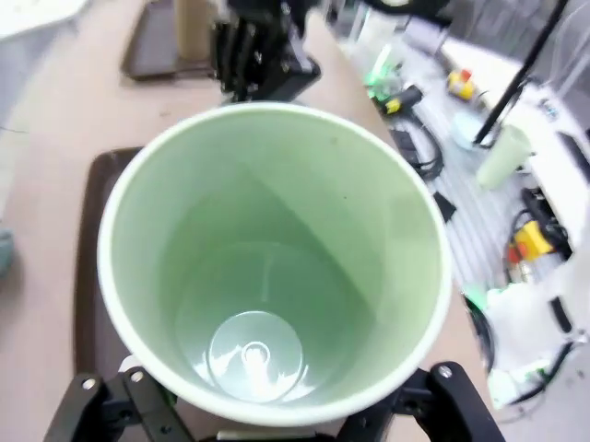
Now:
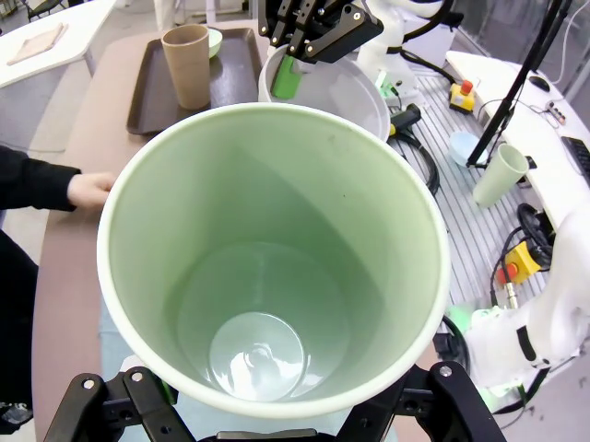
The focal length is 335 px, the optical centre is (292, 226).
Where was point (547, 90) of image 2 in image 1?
[540, 87]
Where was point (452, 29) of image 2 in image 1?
[442, 29]
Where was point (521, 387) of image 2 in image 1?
[541, 369]
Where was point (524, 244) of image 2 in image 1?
[532, 223]
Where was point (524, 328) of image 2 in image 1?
[557, 299]
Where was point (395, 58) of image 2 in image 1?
[397, 40]
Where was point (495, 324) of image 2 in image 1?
[517, 300]
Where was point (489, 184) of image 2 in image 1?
[493, 167]
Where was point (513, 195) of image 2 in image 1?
[514, 180]
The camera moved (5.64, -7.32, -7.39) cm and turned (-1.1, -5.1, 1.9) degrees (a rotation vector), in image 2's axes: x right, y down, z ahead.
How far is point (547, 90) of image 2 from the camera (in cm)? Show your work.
Match in image 1: (540, 87)
Lens distortion: too large to triangulate
Estimated depth ≈ 101.2 cm
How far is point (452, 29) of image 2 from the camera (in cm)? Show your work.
Match in image 1: (442, 29)
Lens distortion: too large to triangulate
Estimated depth ≈ 193.5 cm
